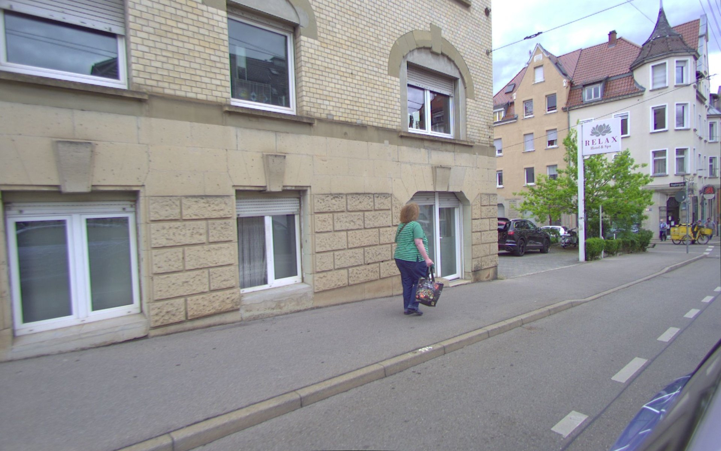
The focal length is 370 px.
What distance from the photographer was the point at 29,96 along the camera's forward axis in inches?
149

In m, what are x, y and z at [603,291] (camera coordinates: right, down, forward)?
(5.56, 1.52, 8.37)

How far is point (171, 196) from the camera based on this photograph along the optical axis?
462 centimetres

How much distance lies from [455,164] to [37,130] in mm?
7247

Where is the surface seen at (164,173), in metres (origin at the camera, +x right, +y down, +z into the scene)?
(-2.36, -0.57, 4.61)

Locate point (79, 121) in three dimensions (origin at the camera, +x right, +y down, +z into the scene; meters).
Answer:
(-3.01, -1.04, 4.07)

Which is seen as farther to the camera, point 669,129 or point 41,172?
point 669,129

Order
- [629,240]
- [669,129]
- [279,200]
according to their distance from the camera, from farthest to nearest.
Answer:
[669,129] → [629,240] → [279,200]

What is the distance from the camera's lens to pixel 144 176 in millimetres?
4473

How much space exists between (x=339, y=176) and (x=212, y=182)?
7.06 feet

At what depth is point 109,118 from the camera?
4.22 metres

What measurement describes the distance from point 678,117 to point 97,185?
120 feet

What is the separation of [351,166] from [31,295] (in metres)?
4.56

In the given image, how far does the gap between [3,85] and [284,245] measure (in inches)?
152

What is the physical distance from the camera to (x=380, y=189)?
7.02 m

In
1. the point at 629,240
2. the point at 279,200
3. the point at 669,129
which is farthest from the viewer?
the point at 669,129

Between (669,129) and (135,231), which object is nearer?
(135,231)

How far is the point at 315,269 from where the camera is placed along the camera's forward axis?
19.9 feet

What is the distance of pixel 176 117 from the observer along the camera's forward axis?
4.69 m

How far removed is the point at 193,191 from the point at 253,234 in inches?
56.9

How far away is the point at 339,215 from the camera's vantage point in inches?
248

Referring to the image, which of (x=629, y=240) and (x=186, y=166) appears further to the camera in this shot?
(x=629, y=240)

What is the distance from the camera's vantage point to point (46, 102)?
12.7 feet
